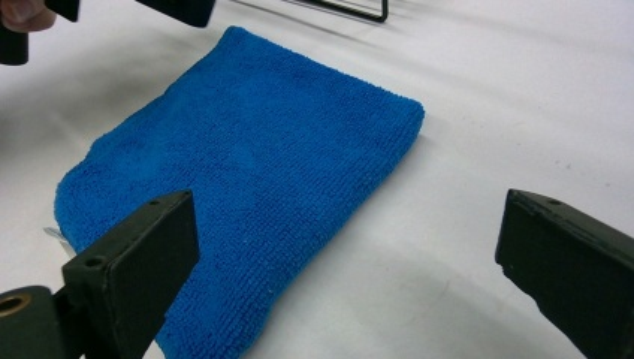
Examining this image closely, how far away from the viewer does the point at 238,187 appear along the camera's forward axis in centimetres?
15.3

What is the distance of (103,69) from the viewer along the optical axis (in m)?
0.269

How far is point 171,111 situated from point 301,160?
9.5 centimetres

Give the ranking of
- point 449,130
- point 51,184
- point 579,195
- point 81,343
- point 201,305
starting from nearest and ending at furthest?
point 81,343 → point 201,305 → point 579,195 → point 449,130 → point 51,184

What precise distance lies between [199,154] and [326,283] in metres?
0.093

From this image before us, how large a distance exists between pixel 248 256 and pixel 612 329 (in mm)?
109

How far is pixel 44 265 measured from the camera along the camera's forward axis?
163 millimetres

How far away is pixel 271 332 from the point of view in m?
0.126

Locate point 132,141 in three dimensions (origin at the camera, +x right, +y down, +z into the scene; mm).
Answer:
(-106, -22, 187)

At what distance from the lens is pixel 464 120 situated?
17.1cm

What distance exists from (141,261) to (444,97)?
6.74 inches

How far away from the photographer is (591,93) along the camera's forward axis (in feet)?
0.547

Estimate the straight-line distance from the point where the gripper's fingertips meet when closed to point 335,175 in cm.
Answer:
3.5

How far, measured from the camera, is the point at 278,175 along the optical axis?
15.3cm

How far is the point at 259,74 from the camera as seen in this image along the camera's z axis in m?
0.199

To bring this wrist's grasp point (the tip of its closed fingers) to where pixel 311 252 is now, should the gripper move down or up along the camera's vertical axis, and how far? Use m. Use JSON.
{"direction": "down", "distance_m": 0.024}

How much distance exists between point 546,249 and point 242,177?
122 mm

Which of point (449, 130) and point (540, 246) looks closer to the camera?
point (540, 246)

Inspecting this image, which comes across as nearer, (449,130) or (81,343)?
(81,343)

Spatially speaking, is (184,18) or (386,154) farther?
(184,18)

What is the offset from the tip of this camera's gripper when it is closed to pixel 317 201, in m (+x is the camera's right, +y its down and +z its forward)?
(-0.008, 0.003, 0.030)

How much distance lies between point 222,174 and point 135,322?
102 mm

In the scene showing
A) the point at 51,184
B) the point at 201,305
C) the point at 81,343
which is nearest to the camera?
the point at 81,343

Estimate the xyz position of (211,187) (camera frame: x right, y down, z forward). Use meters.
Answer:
(-0.050, 0.004, 0.157)

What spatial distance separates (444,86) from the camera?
18.8 cm

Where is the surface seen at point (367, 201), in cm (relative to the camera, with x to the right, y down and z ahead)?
(2.4, 1.0, 15.3)

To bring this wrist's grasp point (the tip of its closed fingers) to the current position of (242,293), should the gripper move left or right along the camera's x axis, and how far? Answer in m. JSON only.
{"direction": "left", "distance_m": 0.037}
